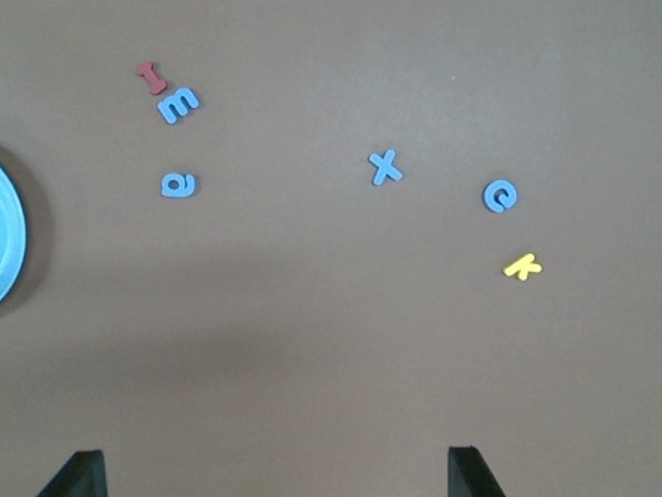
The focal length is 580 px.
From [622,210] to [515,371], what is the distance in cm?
19.6

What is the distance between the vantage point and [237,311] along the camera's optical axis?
59.7 centimetres

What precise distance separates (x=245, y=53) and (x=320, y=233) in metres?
0.192

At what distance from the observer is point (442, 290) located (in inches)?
23.54

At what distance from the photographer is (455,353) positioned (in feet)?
1.989

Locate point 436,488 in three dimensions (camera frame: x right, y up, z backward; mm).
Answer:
(113, -258, -626)

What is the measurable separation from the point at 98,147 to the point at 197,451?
0.332 meters

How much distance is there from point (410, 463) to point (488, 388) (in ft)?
0.380

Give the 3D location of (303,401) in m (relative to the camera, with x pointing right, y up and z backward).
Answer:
(-0.029, -0.161, -0.611)

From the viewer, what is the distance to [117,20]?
557 mm

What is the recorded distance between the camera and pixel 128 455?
0.616 meters

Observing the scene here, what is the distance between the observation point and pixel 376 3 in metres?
0.560

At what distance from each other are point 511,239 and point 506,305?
0.068 meters

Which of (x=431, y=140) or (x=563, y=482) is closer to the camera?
(x=431, y=140)

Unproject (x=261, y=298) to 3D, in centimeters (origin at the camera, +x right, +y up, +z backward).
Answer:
(-7.1, -5.1, -59.6)

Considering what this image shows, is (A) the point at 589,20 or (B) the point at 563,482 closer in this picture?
(A) the point at 589,20

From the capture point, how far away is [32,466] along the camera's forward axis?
615 mm

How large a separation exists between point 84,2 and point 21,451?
47.0 cm

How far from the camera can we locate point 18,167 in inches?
22.57

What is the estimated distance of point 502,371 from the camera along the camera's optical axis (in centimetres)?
61.0

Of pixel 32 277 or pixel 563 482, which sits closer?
pixel 32 277
